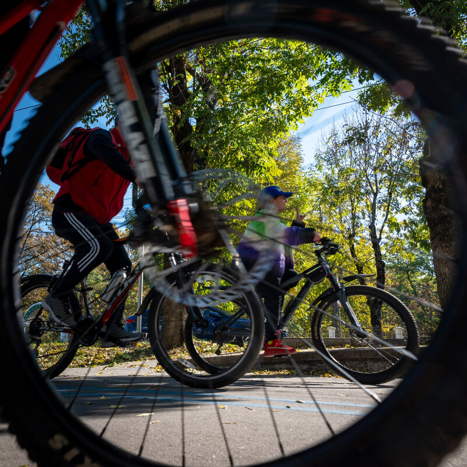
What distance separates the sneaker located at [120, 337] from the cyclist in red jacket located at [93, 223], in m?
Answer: 0.74m.
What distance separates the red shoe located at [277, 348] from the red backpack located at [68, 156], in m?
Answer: 2.32m.
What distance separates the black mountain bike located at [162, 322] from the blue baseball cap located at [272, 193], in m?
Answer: 1.23m.
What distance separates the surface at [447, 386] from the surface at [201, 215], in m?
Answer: 0.97m.
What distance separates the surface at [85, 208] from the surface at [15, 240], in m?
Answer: 1.60m.
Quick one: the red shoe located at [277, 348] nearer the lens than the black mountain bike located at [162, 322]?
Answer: No.
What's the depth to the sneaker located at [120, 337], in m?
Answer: 3.39m.
